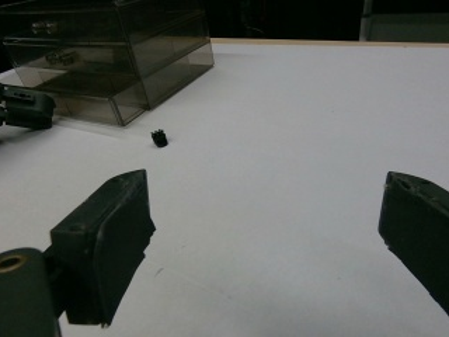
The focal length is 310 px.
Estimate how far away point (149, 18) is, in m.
0.298
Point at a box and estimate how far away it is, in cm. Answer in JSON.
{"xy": [108, 54], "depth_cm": 30.4}
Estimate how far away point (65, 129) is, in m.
0.314
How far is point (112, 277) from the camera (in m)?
0.069
